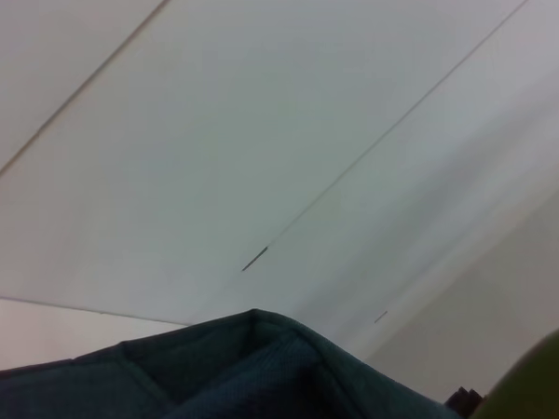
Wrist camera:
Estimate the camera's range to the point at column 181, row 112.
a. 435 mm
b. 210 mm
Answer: a
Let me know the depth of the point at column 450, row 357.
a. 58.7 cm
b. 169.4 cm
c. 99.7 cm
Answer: b
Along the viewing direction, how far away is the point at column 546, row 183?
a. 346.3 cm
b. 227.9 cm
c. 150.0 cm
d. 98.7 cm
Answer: c
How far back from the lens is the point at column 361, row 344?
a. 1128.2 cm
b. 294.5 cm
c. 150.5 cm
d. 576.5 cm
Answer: c
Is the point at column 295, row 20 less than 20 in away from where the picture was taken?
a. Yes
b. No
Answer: a
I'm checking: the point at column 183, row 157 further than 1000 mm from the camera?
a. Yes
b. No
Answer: b
